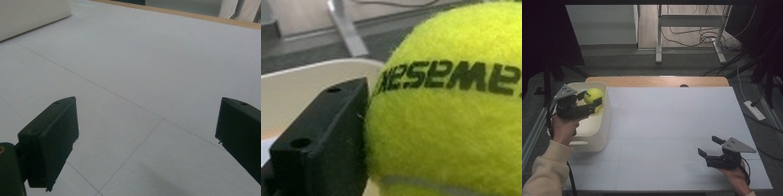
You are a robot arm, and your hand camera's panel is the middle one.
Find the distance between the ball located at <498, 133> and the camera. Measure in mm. 75 mm
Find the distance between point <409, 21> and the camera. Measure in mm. 1950 mm
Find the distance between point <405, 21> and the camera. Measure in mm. 1949 mm
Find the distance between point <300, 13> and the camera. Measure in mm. 2016 mm
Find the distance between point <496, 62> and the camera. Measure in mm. 79 mm
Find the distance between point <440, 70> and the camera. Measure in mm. 84 mm
